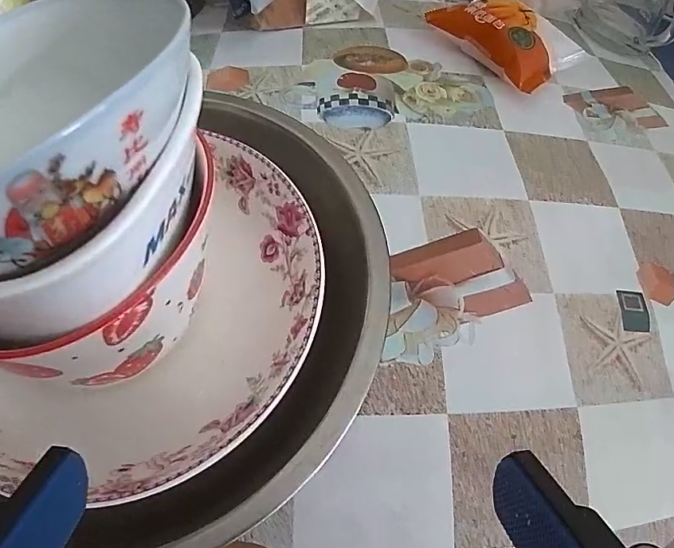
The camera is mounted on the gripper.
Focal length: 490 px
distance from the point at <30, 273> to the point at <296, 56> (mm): 297
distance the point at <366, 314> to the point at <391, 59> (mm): 250
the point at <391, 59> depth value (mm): 341
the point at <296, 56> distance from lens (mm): 339
